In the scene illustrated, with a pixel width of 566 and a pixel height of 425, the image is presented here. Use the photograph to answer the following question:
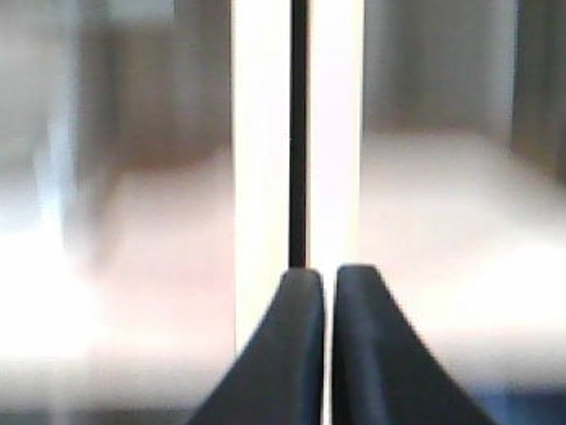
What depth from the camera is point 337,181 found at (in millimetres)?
263

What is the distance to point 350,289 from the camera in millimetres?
108

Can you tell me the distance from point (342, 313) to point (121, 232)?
297mm

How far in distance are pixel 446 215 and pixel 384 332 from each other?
0.289m

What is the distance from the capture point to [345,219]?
10.76 inches

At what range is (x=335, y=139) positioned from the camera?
25.5 centimetres

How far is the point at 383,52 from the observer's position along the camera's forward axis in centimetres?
66.6

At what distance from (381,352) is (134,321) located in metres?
0.252

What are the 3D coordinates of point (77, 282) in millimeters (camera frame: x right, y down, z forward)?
(-85, 28, 345)

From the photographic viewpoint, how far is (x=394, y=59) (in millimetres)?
663

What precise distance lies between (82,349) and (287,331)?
0.808ft

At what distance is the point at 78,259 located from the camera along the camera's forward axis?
35.5 centimetres

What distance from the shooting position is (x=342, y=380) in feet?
0.325

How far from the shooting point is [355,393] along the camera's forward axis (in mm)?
89

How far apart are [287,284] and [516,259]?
246mm

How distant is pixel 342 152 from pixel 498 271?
10.5 centimetres

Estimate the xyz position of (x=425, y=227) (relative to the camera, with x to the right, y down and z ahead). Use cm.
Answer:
(6.5, 0.7, 36.6)

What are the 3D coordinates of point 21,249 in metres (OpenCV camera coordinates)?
(-0.113, 0.016, 0.363)
